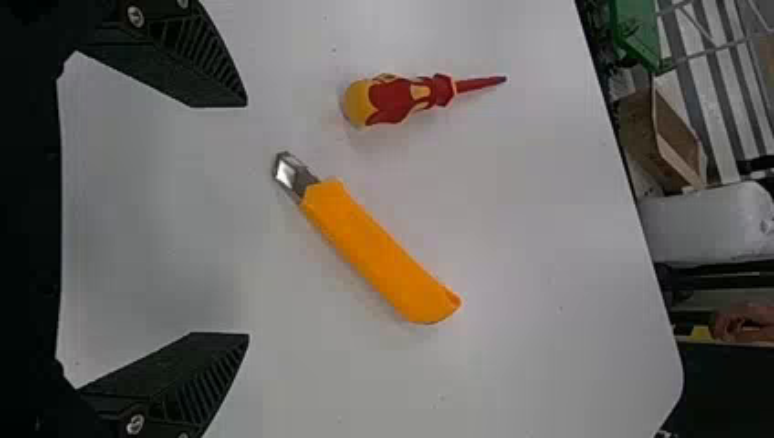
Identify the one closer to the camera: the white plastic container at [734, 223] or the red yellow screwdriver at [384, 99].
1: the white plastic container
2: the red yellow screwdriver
2
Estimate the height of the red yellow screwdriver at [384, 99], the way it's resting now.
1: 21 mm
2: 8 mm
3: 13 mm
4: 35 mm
4
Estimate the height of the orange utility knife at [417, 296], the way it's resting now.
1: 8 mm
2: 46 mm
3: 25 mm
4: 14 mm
3
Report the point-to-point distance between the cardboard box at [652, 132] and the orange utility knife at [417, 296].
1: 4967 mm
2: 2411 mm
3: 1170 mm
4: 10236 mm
2
